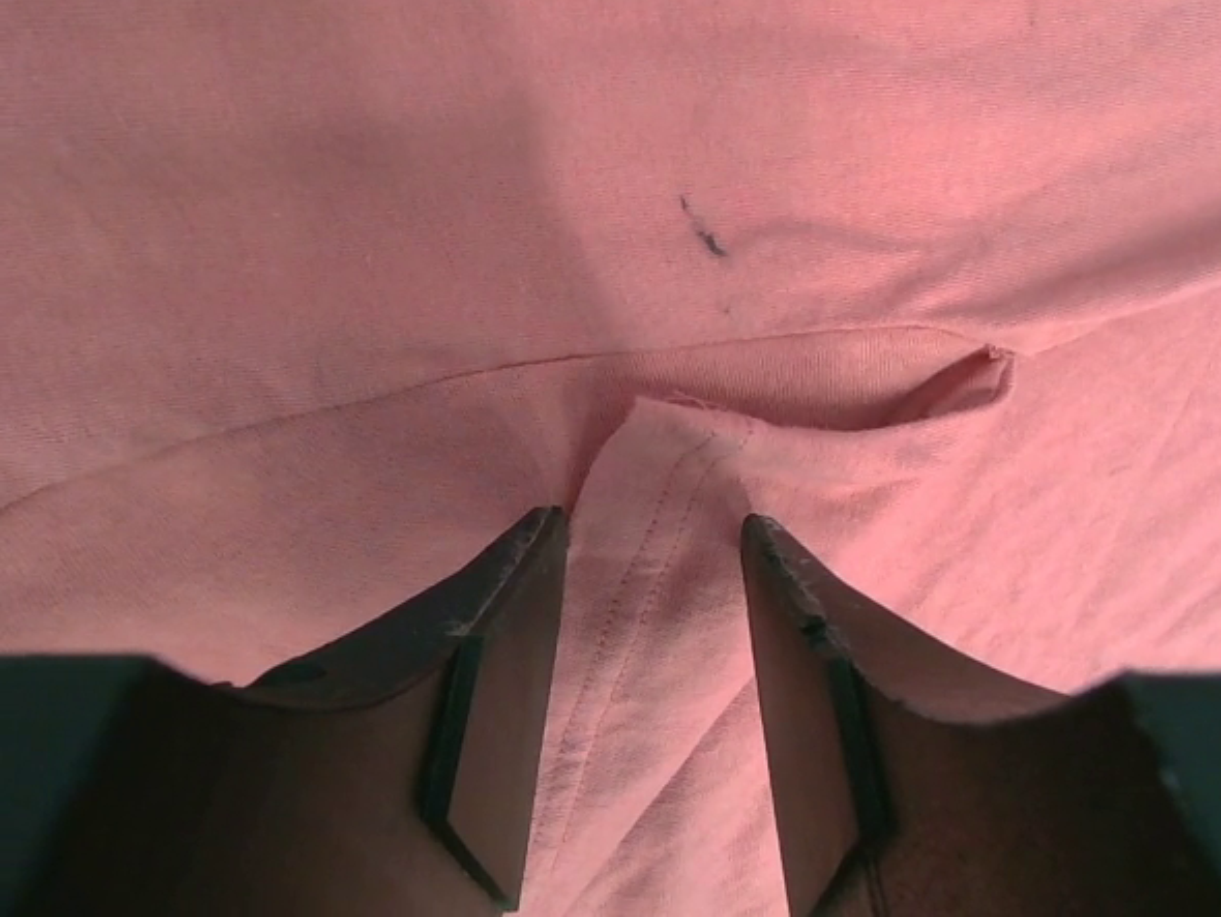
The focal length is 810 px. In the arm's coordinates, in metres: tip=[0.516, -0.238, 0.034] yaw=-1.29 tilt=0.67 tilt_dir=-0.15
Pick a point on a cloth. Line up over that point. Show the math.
Cloth: at (408, 232)
Where the gripper would land: (637, 513)
Gap right in the picture ≈ -0.040 m
Gap up in the picture ≈ 0.053 m
Picture right, in the arm's axes = (cos(yaw), sin(yaw)) = (cos(-1.29), sin(-1.29)) = (0.277, -0.961)
Picture up, in the arm's axes = (-sin(yaw), cos(yaw)) = (0.961, 0.277)
Move = gap right × picture right + gap up × picture up = -0.040 × (0.277, -0.961) + 0.053 × (0.961, 0.277) = (0.040, 0.053) m
Goal = tip + move = (0.516, -0.238) + (0.040, 0.053) = (0.556, -0.185) m
Distance to move = √(0.040² + 0.053²) = 0.066 m
Lined up before moving (within 0.02 m)? 0.066 ≥ 0.02, so no
